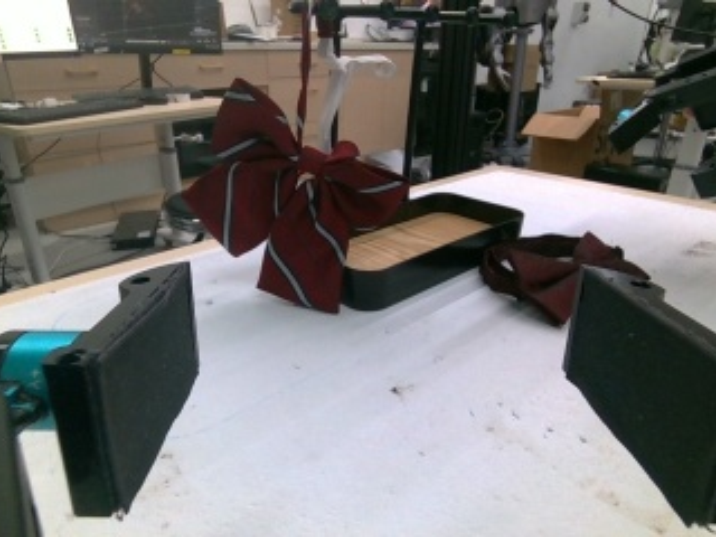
[request] Locate a striped maroon bow with one point.
[reply] (300, 211)
[request] Does the stand seen at (341, 77) appear deeper in the image than pixel (486, 153)? True or false?
[reply] False.
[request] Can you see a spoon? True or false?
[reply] False.
[request] What is the direct line distance between pixel (703, 437) and pixel (714, 457)? Tell me briefly.
[reply] Somewhere around 0.003 metres.
[request] 6.8 metres — is pixel (500, 159) closer than that to the camera? True or false?
[reply] True.
